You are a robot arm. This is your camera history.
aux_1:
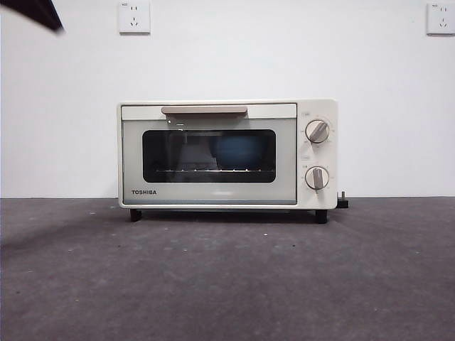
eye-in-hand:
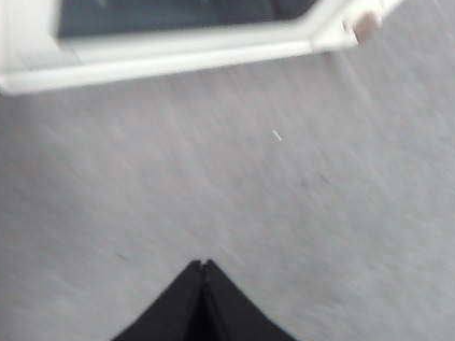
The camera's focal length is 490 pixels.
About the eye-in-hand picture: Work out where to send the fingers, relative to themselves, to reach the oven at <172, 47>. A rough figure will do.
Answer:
Move the gripper 1 inch to the left, 1 inch up and 12 inches forward.
